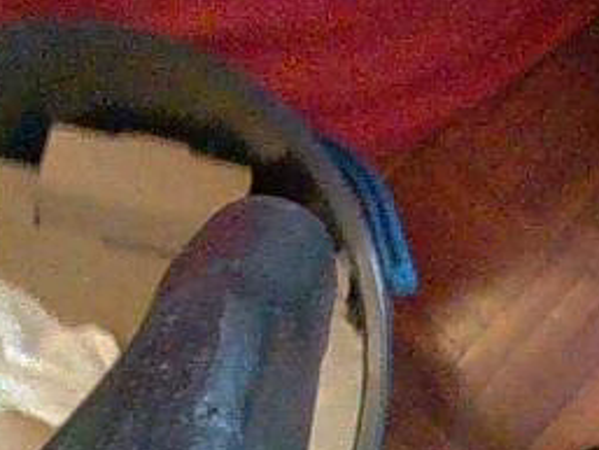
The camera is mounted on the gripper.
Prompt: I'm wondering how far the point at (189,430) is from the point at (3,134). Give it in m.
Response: 0.430 m

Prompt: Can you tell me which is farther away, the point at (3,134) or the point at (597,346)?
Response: the point at (597,346)

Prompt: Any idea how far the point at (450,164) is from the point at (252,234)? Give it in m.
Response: 0.581 m

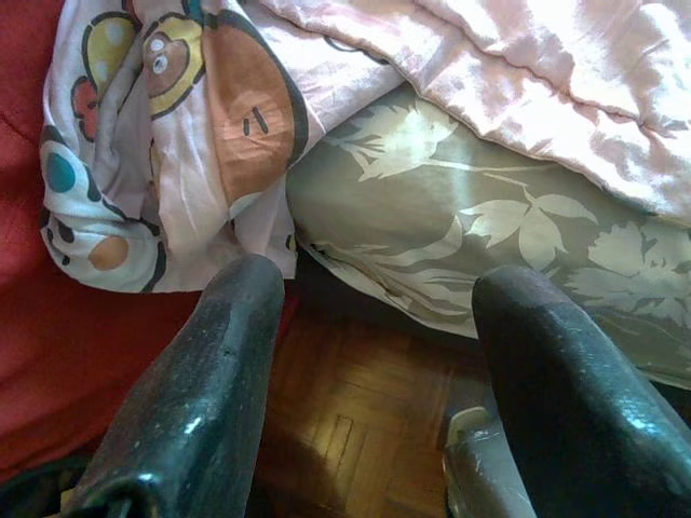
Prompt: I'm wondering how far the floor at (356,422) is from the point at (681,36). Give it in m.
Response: 0.578 m

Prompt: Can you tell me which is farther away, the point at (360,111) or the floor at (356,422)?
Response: the floor at (356,422)

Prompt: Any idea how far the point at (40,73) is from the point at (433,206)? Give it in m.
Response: 0.306 m

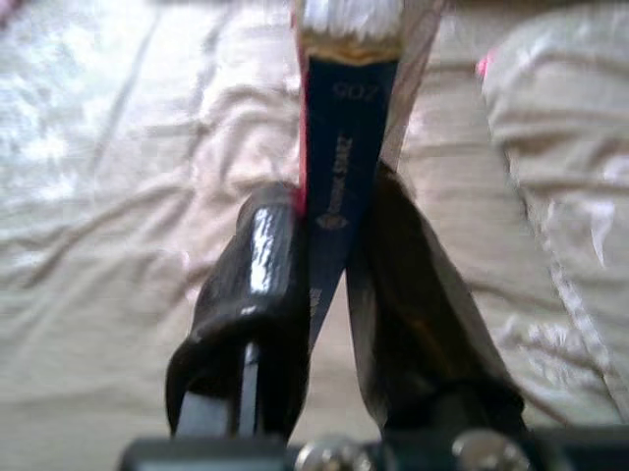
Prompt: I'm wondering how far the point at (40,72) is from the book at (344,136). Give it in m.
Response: 0.879 m

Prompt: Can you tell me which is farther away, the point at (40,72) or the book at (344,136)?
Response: the point at (40,72)

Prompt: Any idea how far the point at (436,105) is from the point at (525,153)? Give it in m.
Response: 0.171 m

